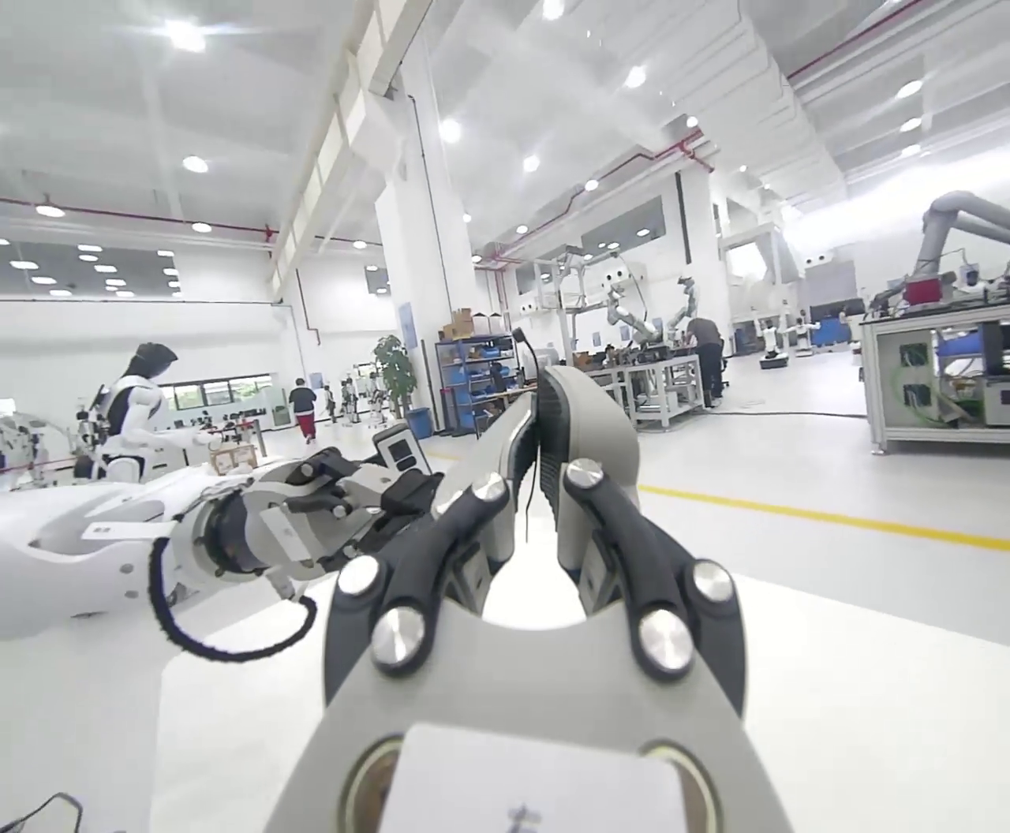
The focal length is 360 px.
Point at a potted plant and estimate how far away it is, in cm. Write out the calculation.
Pixel: (390, 354)
Edges: (385, 337), (409, 407)
Size in pixels = √((409 − 385)² + (407 − 337)²) = 74 px
Actual size ≈ 106.6 cm
Depth = focal length × actual size / size in pixels = 360 × 106.6 / 74 = 518.6 cm
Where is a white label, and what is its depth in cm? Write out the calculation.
Pixel: (458, 779)
Edges: (394, 778), (678, 778)
Size in pixels = 678 − 394 = 284 px
Actual size ≈ 4.1 cm
Depth = focal length × actual size / size in pixels = 360 × 4.1 / 284 = 5.2 cm
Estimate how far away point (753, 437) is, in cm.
329.8
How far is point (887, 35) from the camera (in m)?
4.241
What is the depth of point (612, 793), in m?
0.049
